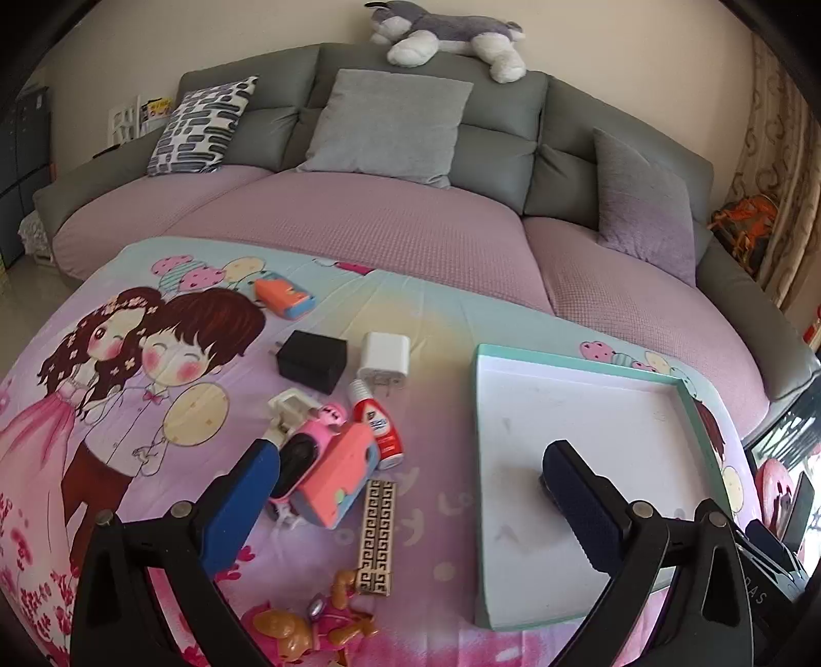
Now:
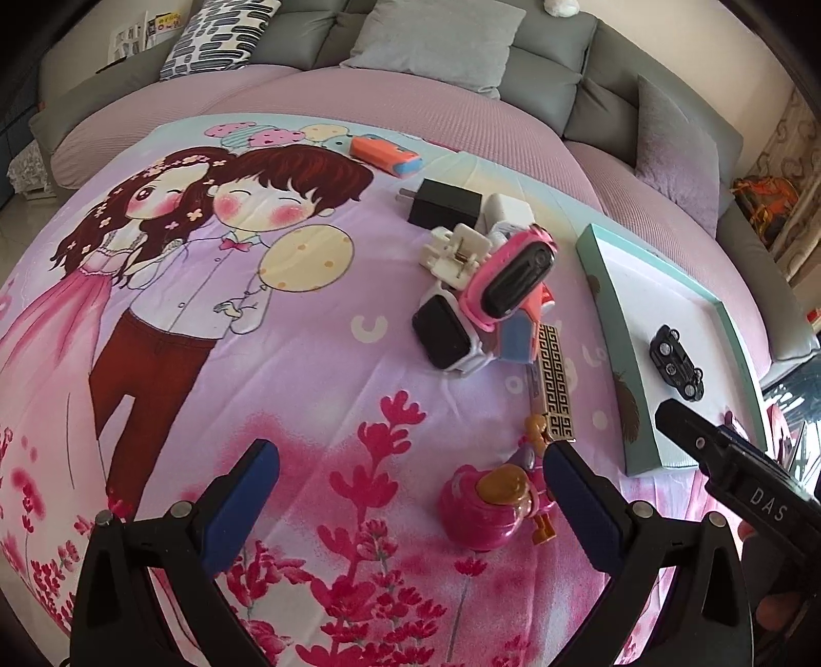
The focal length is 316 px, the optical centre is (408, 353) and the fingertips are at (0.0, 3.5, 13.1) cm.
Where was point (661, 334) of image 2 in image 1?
[547, 456]
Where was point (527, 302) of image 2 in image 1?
[302, 485]
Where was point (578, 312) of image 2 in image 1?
[446, 454]
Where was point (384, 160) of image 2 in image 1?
[276, 305]
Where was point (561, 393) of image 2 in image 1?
[381, 550]
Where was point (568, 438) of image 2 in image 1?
[379, 593]
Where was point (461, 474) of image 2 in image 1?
[257, 606]
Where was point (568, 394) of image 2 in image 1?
[396, 549]
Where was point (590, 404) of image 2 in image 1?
[434, 555]
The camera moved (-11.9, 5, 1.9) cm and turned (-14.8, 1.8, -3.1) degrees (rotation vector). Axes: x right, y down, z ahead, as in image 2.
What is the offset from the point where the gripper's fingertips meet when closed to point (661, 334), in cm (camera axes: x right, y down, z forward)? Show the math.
Match in image 1: (547, 456)
Lens distortion: too large to triangulate
Depth by eye ≈ 20.3 cm
Right of the camera ≈ 21.2 cm
Down from the camera ≈ -1.6 cm
From the fingertips = (right, down, depth) − fingertips = (21.2, -1.6, 20.3) − (0.0, 3.5, 13.1) = (21.2, -5.1, 7.2) cm
Between the fingers? no
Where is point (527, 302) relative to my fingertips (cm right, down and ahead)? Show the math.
Match in image 1: (302, 485)
Lens distortion: too large to triangulate
Depth by eye ≈ 14.2 cm
Right of the camera ≈ 5.7 cm
Down from the camera ≈ -2.4 cm
From the fingertips = (right, down, depth) − fingertips = (5.7, -2.4, 14.2) − (0.0, 3.5, 13.1) = (5.7, -5.9, 1.1) cm
Between the fingers? no
